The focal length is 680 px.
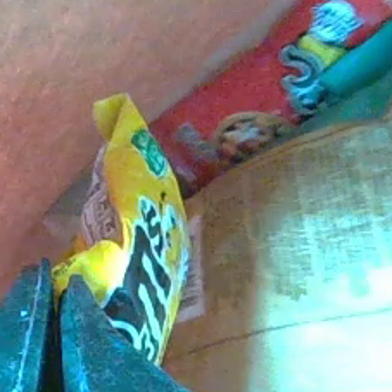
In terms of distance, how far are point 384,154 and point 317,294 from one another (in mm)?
53

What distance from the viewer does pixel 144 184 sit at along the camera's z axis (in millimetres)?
147

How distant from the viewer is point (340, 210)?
23.8cm

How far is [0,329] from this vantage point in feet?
0.33

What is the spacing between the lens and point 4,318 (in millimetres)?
106

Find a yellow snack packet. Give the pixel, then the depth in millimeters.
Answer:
[139, 235], 140 millimeters

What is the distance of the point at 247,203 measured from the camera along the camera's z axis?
0.26 metres

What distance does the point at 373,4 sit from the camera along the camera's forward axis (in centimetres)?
27.2

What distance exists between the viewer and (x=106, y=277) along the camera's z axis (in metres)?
0.13

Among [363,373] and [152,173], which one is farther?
[363,373]

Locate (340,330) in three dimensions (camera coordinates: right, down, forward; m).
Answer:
(0.044, 0.042, 0.222)

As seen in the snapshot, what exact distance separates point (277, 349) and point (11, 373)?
0.16 metres

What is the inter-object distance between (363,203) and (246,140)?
68 mm

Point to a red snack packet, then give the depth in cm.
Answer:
(304, 73), 27.9 cm

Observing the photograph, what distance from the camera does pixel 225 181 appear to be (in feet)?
0.90

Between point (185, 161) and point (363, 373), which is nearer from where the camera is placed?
point (363, 373)

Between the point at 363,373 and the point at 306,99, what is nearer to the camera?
the point at 363,373

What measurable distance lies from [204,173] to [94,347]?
7.99 inches

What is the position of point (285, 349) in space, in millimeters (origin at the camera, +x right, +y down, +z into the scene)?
(28, 50, 228)
